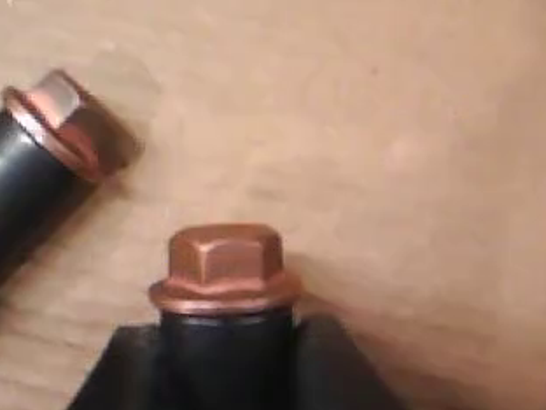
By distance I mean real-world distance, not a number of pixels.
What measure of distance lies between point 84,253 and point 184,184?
0.019m

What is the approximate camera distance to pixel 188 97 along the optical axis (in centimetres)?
14.1

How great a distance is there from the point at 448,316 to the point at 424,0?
0.052 meters

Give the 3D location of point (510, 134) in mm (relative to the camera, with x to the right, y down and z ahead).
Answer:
(38, -12, 141)

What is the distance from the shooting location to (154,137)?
0.461ft

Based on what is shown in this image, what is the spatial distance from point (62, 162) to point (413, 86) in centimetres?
5.9

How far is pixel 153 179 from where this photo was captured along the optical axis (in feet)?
0.458

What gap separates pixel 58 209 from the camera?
5.00 inches

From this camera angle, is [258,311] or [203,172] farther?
[203,172]

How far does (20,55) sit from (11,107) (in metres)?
0.024

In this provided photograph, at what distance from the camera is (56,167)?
0.122m

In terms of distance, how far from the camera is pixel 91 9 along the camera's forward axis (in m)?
0.142

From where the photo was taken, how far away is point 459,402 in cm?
13.8

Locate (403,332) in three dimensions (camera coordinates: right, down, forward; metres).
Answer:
(0.020, 0.020, 0.138)

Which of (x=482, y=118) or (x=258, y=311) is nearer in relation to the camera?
(x=258, y=311)

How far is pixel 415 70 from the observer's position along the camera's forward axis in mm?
142

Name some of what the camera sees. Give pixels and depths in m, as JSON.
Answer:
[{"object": "box floor", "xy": [392, 91], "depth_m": 0.142}]
